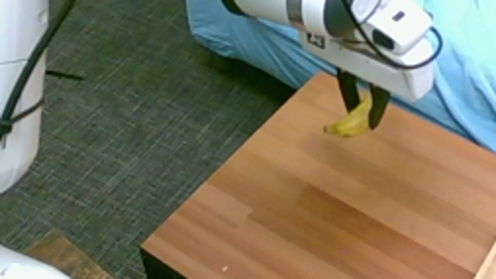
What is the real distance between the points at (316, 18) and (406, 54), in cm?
14.8
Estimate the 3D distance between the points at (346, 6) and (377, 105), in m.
0.25
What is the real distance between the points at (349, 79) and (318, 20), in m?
0.23
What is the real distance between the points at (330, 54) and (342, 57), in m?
0.02
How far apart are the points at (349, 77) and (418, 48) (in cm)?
13.8
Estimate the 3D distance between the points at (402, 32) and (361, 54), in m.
0.09
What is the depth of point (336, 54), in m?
1.02
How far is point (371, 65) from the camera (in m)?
0.98
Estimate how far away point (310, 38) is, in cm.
104.5
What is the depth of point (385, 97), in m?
1.03
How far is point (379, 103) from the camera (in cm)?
103.0
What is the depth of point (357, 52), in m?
0.99
